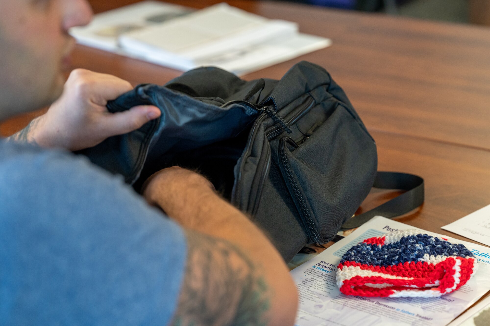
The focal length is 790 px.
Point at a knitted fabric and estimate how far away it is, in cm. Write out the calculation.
Location: (405, 266)
Opposite edges: (337, 270), (476, 263)
Size in pixels = sqrt((476 - 337)**2 + (270 - 263)**2) = 139 px
True size ~ 15.5 cm
Depth = focal length * true size / size in pixels = 790 * 15.5 / 139 = 88.1 cm
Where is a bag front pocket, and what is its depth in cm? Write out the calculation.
Location: (328, 173)
Opposite edges: (311, 241), (344, 107)
Size in pixels = sqrt((344 - 311)**2 + (241 - 107)**2) = 138 px
True size ~ 16.3 cm
Depth = focal length * true size / size in pixels = 790 * 16.3 / 138 = 93.3 cm
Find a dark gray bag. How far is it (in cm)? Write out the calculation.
Location: (262, 150)
Opposite edges: (107, 105), (421, 191)
Size in pixels = sqrt((421 - 107)**2 + (191 - 105)**2) = 326 px
True size ~ 37.6 cm
Depth = focal length * true size / size in pixels = 790 * 37.6 / 326 = 91.1 cm
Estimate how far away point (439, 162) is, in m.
1.123
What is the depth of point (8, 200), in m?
0.641
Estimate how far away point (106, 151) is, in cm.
89.0
